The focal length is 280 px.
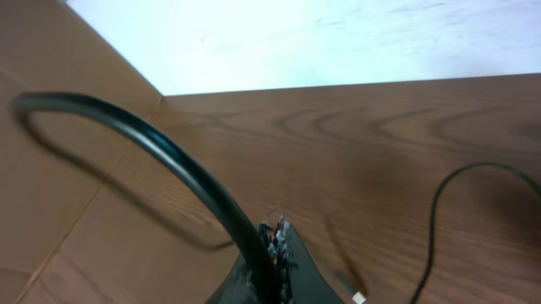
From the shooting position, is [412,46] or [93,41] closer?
[412,46]

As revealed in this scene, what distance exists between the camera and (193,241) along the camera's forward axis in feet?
1.716

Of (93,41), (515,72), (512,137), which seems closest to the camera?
(512,137)

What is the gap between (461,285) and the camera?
0.307 metres

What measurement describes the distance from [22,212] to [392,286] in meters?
0.816

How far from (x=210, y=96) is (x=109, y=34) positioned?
1.043 feet

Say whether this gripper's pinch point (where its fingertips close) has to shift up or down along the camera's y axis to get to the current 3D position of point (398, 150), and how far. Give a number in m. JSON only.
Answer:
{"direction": "up", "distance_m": 0.034}

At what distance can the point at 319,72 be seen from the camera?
563 millimetres

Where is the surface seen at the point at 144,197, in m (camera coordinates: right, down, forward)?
(-0.304, 0.115, 0.671)

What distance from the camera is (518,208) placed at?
32.1cm

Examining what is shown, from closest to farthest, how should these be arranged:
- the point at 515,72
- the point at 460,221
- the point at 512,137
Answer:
1. the point at 460,221
2. the point at 512,137
3. the point at 515,72

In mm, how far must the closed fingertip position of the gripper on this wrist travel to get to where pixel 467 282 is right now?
328

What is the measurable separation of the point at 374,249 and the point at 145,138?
376 millimetres

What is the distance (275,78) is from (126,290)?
54.0 cm

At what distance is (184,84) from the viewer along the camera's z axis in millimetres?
814

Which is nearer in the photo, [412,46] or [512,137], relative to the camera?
[512,137]

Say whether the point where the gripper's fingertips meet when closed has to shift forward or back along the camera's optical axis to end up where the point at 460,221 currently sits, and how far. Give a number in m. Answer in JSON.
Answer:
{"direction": "forward", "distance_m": 0.246}

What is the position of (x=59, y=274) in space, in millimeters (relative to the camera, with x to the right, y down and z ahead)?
(-504, 300, 657)

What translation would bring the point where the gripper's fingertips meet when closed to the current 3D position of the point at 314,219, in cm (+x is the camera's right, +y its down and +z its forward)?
(7.4, 7.5, 33.8)

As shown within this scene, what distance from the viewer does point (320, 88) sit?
59.4 cm

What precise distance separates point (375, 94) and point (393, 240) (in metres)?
0.274

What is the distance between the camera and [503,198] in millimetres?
333

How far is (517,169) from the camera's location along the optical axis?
343mm

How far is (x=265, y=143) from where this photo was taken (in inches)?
22.82

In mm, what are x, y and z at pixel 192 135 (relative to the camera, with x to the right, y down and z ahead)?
(-199, -39, 722)

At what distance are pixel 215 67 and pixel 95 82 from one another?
1.179ft

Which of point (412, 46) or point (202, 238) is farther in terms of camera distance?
point (202, 238)
